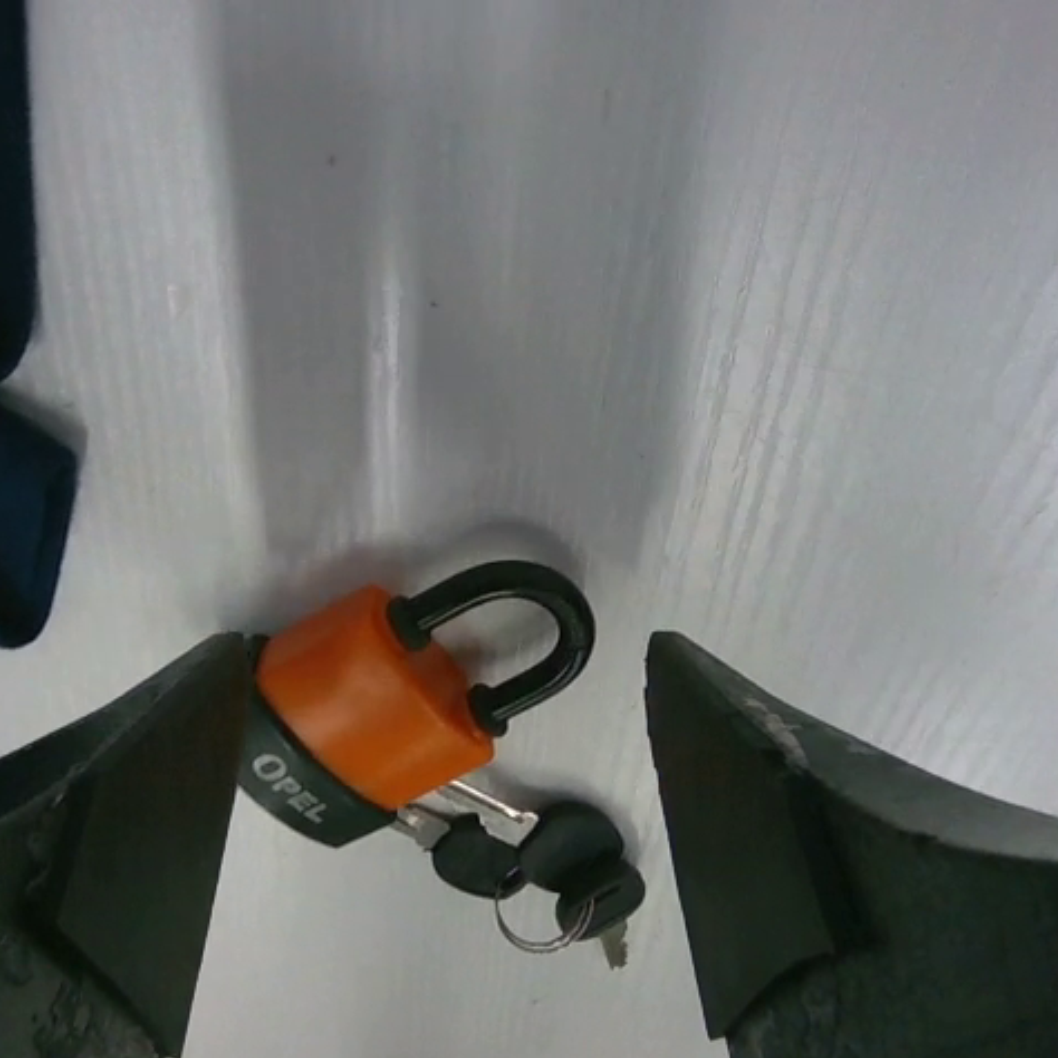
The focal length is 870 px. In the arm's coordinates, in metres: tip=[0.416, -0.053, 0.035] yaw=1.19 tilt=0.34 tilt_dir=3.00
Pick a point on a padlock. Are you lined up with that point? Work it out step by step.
Padlock: at (380, 710)
Where the gripper would land: (446, 627)
Gap right in the picture ≈ -0.012 m
Gap up in the picture ≈ -0.014 m
Picture right, in the arm's axes = (cos(yaw), sin(yaw)) = (cos(1.19), sin(1.19)) = (0.372, 0.928)
Picture up, in the arm's axes = (-sin(yaw), cos(yaw)) = (-0.928, 0.372)
Move = gap right × picture right + gap up × picture up = -0.012 × (0.372, 0.928) + (-0.014) × (-0.928, 0.372) = (0.009, -0.016) m
New position = tip + move = (0.416, -0.053) + (0.009, -0.016) = (0.425, -0.069) m
Length of the move = √(0.009² + (-0.016)²) = 0.018 m
Lined up (within 0.02 m)? 0.018 < 0.02, so yes
